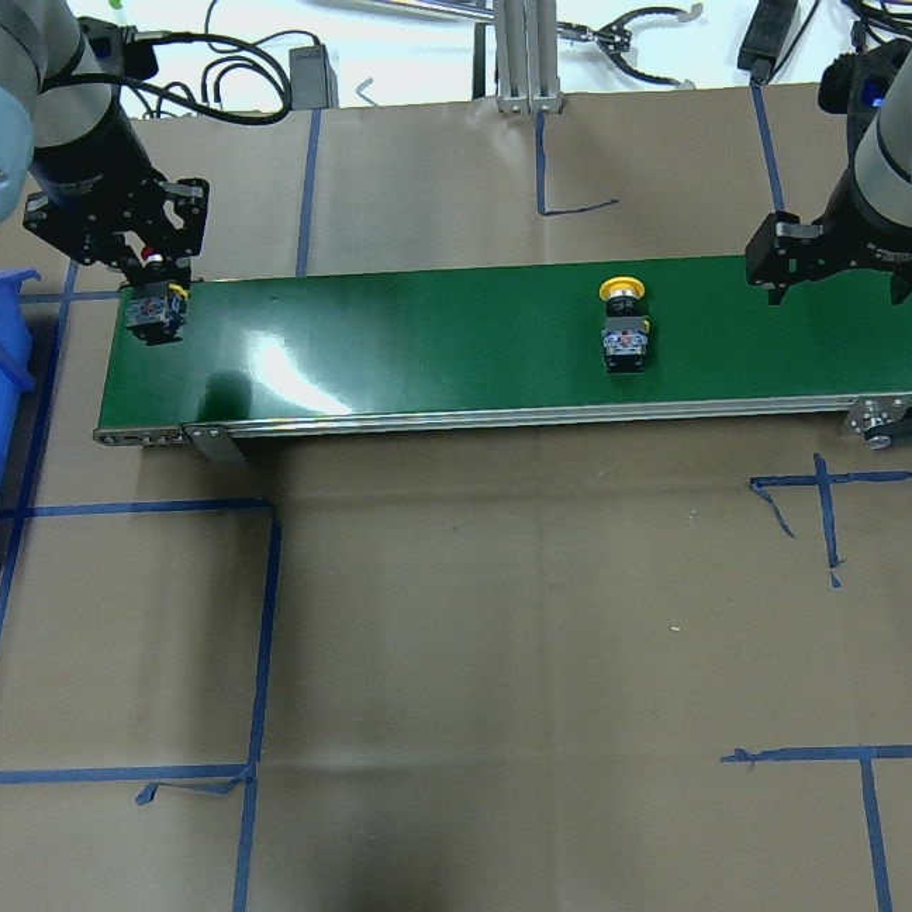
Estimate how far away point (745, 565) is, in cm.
84.8
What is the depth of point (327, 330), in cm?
89.1
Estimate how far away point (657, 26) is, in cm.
122.8
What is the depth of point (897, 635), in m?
0.81
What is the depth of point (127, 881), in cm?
76.8
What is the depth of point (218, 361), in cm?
87.6
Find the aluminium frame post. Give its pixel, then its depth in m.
(527, 30), 0.971 m
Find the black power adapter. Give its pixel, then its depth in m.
(769, 26), 1.207 m
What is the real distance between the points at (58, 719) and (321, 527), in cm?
27.1
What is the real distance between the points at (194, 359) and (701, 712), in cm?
53.8
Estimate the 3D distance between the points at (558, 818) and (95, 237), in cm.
56.6
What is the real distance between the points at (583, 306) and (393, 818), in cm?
46.7
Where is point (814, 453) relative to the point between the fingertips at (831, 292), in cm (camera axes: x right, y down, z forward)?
2.8, 11.5, 13.8
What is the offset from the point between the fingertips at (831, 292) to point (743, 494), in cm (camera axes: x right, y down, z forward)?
-3.7, 15.2, 12.9
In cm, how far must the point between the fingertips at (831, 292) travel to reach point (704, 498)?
21.4
